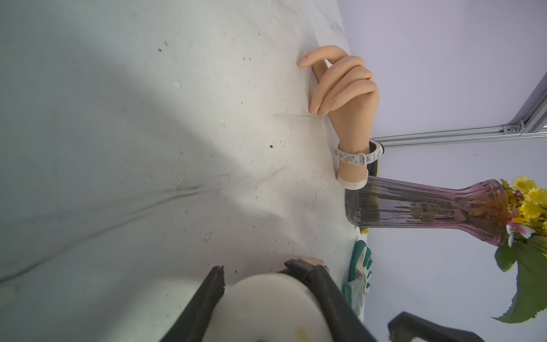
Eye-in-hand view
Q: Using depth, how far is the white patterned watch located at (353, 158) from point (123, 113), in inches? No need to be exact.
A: My estimate is 11 inches.
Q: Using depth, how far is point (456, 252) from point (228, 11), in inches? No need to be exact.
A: My estimate is 31 inches.
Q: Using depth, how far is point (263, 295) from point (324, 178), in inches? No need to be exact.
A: My estimate is 9 inches.
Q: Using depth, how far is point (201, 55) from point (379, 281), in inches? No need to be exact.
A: My estimate is 30 inches.
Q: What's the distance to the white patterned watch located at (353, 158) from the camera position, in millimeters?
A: The white patterned watch located at (353, 158) sits about 278 millimeters away.
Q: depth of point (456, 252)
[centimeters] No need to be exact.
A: 55 centimeters or so.
